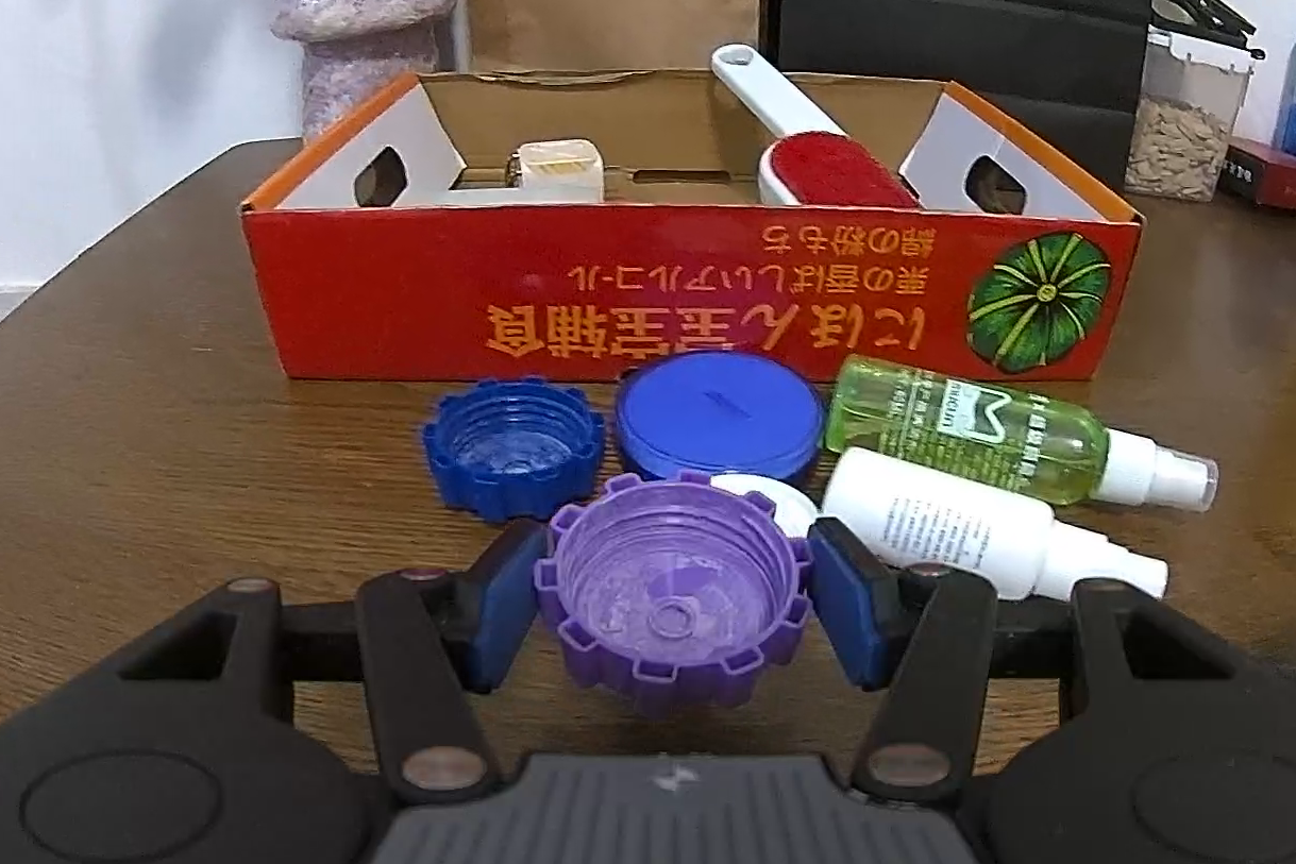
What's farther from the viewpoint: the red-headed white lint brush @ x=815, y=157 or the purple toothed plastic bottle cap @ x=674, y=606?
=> the red-headed white lint brush
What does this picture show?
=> A two-fingered gripper is around a purple toothed cap above a brown wooden table, with blue lids, two spray bottles and a red cardboard box holding a white brush with a red pad beyond it.
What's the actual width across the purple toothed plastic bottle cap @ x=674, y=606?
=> 0.047m
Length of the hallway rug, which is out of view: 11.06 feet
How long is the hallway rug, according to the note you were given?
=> 11.06 feet
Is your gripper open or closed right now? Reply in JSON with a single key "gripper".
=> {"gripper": "open"}
